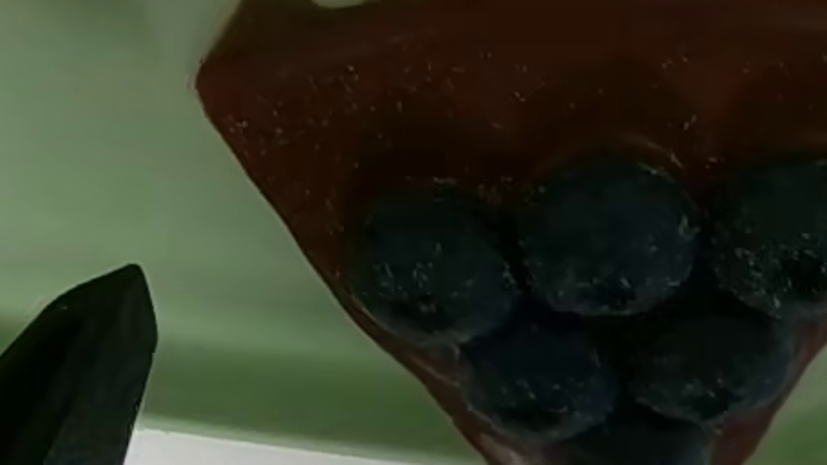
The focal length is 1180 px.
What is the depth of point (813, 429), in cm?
18.6
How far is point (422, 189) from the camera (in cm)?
9.9
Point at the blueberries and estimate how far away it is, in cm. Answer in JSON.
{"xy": [621, 304], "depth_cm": 10.1}
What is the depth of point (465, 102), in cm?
9.6
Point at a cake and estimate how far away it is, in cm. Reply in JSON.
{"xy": [610, 131], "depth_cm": 9.7}
